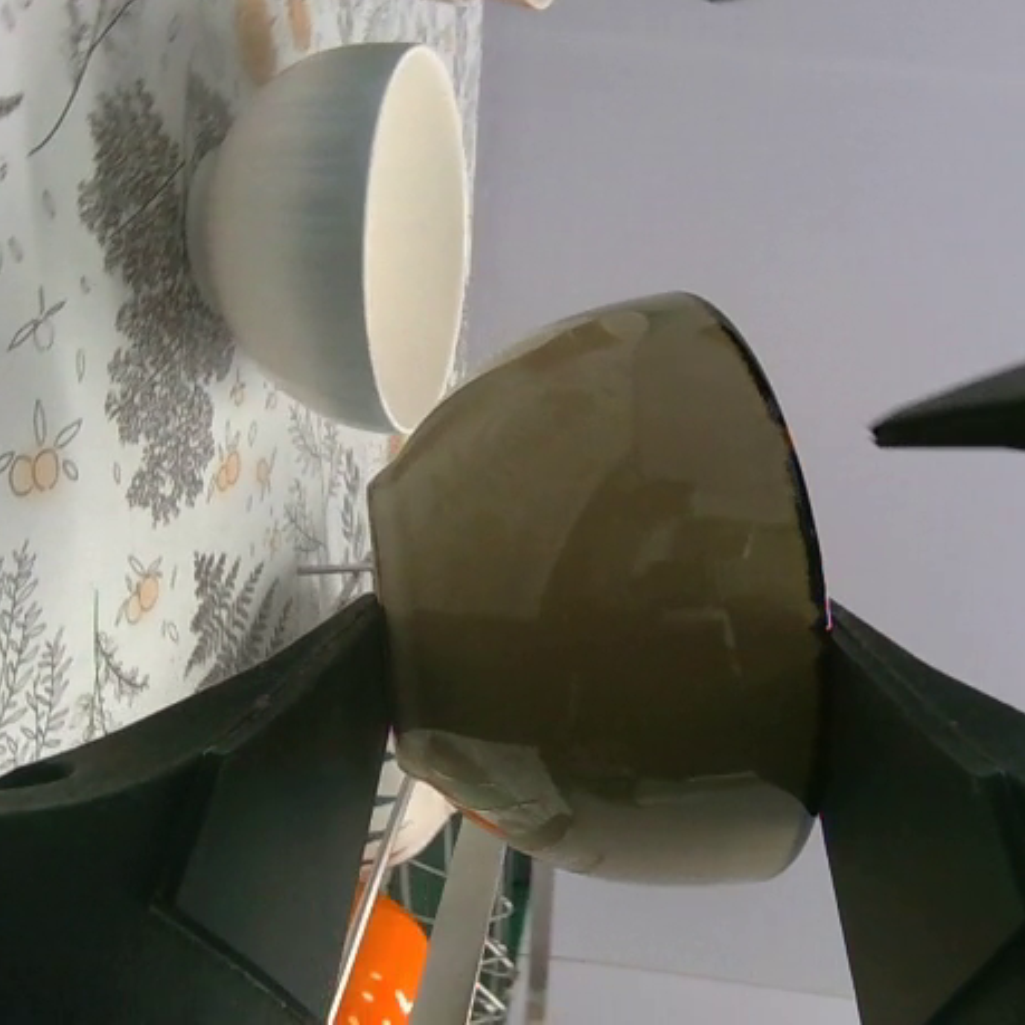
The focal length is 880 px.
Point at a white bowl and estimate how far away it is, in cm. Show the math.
Position in the image: (329, 208)
Endpoints: (328, 52), (328, 416)
Span in pixels = 416 - 52 = 364 px
Real span ≈ 9.9 cm
Depth = focal length · real span / span in pixels = 880 · 9.9 / 364 = 23.9 cm
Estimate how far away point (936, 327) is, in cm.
65.9
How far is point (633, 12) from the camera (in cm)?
61.5
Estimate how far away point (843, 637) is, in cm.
11.9
